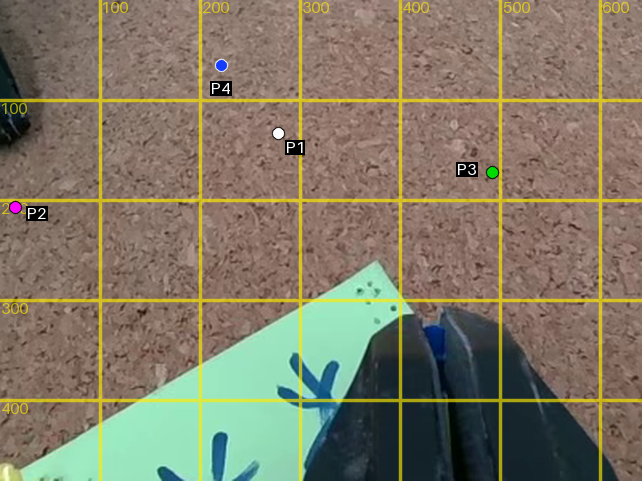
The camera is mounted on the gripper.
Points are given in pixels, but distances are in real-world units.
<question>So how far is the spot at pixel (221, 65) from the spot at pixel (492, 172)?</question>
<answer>about 2.9 inches</answer>
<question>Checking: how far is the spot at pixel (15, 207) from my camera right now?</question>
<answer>about 5.5 inches</answer>
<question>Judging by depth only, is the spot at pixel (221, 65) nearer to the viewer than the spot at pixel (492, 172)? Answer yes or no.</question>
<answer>no</answer>
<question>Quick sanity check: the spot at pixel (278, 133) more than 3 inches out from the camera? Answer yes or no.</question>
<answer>yes</answer>
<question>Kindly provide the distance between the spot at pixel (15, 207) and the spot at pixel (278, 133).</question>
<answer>about 2.3 inches</answer>
